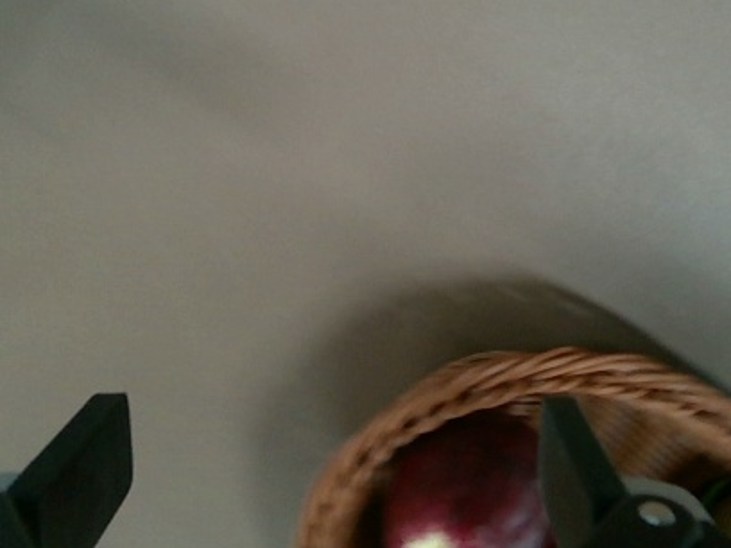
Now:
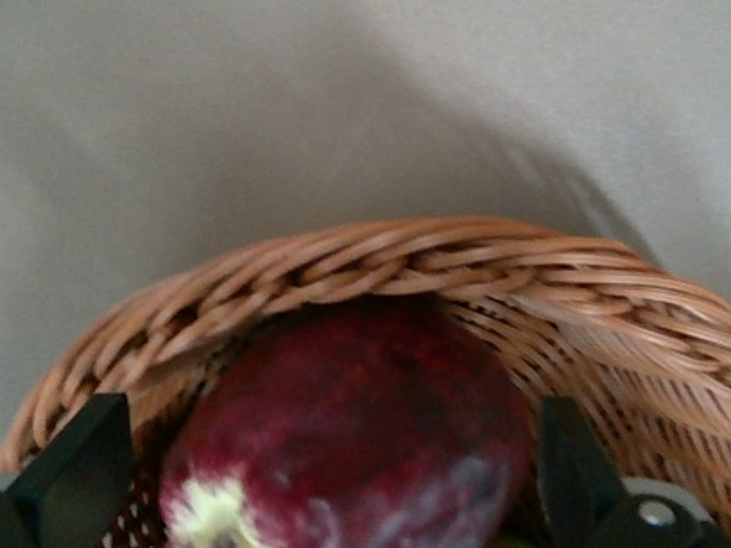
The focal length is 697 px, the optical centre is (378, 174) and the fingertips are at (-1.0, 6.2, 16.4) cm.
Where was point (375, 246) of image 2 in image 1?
[445, 394]
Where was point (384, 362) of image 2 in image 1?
[480, 449]
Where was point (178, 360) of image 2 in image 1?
[366, 482]
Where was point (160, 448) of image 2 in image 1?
[368, 525]
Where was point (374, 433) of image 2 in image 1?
[491, 486]
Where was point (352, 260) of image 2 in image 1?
[436, 404]
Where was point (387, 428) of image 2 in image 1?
[497, 482]
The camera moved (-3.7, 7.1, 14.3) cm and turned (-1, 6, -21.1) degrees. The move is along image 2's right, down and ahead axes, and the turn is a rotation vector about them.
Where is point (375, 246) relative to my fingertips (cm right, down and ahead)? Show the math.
In image 1: (445, 394)
Lens distortion: small
Without the rotation = (445, 394) rotated by (1, -6, 21.1) degrees = (292, 377)
Disparity in y = 377 - 246 = 131 px
Pixels from centre = 377 - 174 = 203 px
Depth = (focal length * move down - pixels from centre * move ahead) / disparity = (697 * 7.1 - 203 * 14.3) / 131 = (4948.7 - 2902.9) / 131 = 2045.8 / 131 = 15.6 cm
Right of the camera = (x - centre x) * depth / focal length = (375 - 378) * 15.6 / 697 = -0.1 cm
Down from the camera = (y - centre y) * depth / focal length = (246 - 174) * 15.6 / 697 = 1.6 cm
Offset = (right, down, depth) - fingertips = (-0.1, 1.6, 15.6) - (-1.0, 6.2, 16.4) = (0.9, -4.6, -0.8) cm
Between the fingers? no
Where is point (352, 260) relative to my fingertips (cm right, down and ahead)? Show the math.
In image 1: (436, 404)
Lens distortion: small
Without the rotation = (436, 404) rotated by (1, -6, 21.1) degrees = (280, 384)
Disparity in y = 384 - 260 = 124 px
Pixels from centre = 384 - 174 = 210 px
Depth = (focal length * move down - pixels from centre * move ahead) / disparity = (697 * 7.1 - 210 * 14.3) / 124 = (4948.7 - 3003) / 124 = 1945.7 / 124 = 15.7 cm
Right of the camera = (x - centre x) * depth / focal length = (352 - 378) * 15.7 / 697 = -0.6 cm
Down from the camera = (y - centre y) * depth / focal length = (260 - 174) * 15.7 / 697 = 1.9 cm
Offset = (right, down, depth) - fingertips = (-0.6, 1.9, 15.7) - (-1.0, 6.2, 16.4) = (0.4, -4.3, -0.7) cm
Between the fingers? no
